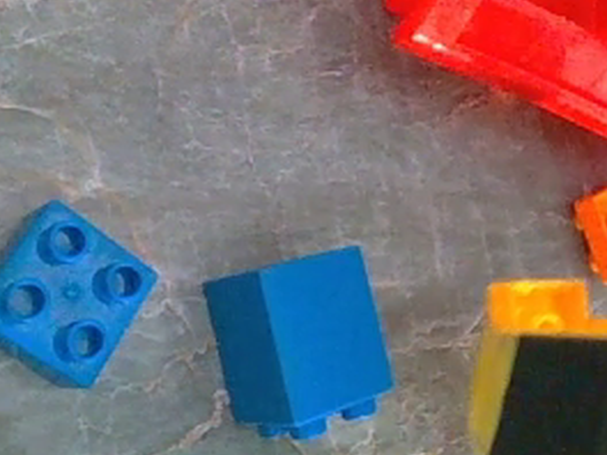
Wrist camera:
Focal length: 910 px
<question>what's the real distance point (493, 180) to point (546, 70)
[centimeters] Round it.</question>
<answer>5</answer>
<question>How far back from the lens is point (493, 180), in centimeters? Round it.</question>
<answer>31</answer>
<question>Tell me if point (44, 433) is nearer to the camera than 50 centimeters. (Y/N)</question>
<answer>Y</answer>
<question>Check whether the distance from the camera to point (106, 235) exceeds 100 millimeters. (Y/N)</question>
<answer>Y</answer>
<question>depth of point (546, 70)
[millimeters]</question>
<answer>283</answer>
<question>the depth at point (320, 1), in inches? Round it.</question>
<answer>11</answer>
